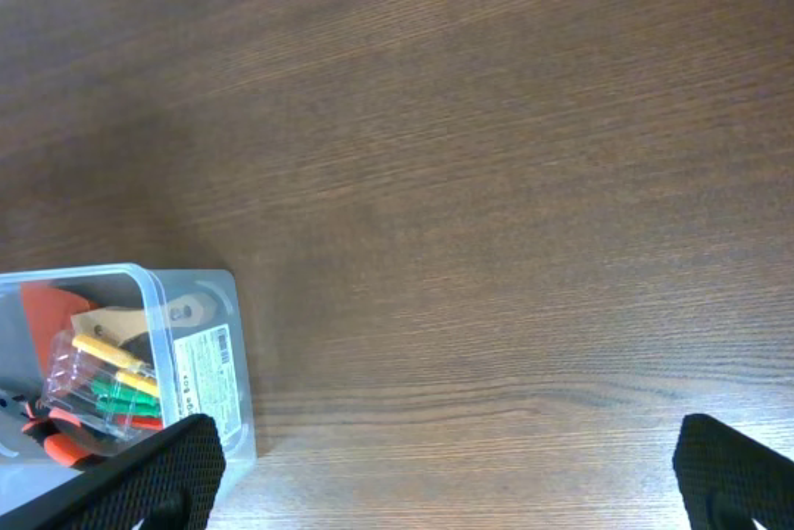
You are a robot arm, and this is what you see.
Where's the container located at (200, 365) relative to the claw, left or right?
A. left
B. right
A
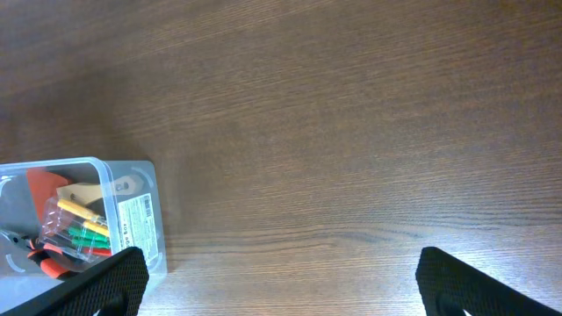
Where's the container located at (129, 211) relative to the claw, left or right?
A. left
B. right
A
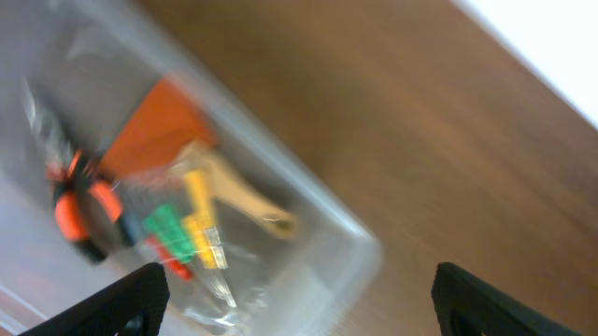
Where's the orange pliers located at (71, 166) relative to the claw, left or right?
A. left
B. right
A
